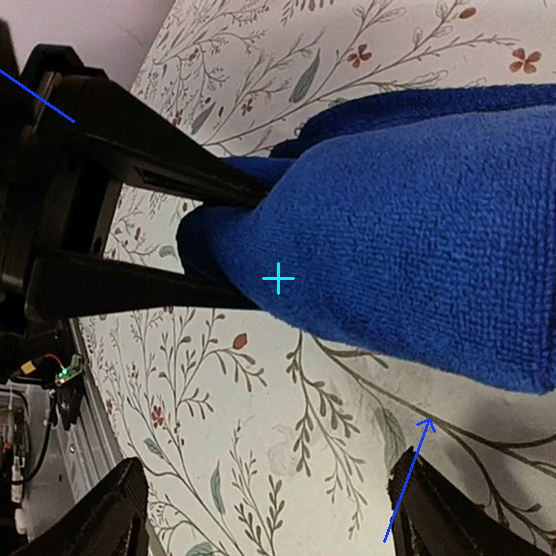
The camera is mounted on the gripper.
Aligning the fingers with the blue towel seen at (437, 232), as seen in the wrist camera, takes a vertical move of 67 millimeters up.
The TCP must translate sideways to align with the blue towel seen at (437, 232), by 29 millimeters right.
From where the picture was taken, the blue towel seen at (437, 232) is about 64 millimeters away.
